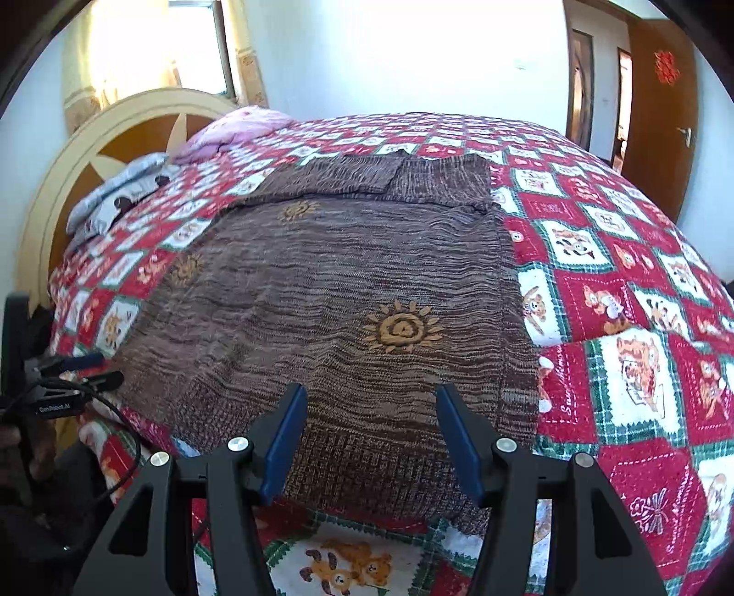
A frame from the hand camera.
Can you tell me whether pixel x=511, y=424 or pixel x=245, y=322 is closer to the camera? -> pixel x=511, y=424
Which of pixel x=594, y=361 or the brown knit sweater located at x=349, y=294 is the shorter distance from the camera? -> pixel x=594, y=361
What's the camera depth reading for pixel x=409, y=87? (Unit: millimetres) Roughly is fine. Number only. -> 1527
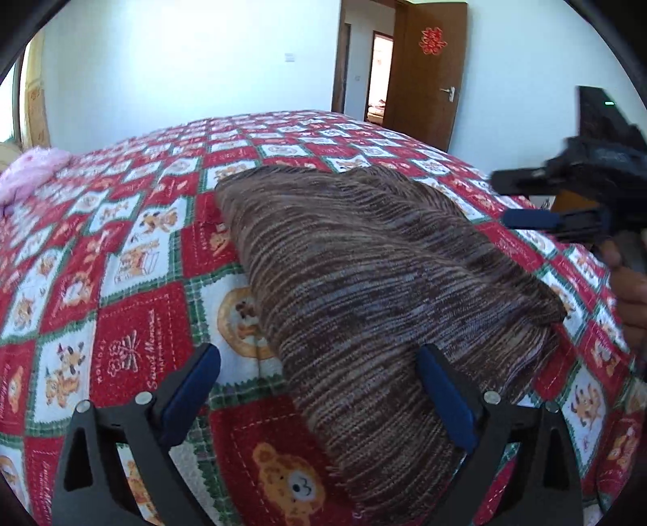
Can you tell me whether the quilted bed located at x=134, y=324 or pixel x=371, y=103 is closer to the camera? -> quilted bed located at x=134, y=324
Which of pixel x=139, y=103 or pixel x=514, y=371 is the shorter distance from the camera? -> pixel x=514, y=371
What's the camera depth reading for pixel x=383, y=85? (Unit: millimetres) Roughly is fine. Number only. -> 2933
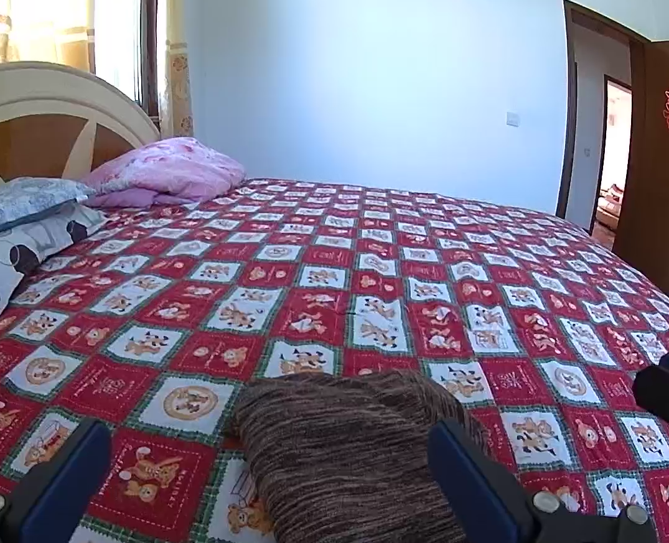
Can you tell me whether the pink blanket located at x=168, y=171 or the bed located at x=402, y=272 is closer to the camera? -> bed
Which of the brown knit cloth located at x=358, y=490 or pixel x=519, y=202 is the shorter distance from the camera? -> brown knit cloth located at x=358, y=490
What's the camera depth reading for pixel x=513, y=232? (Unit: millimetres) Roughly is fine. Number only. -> 984
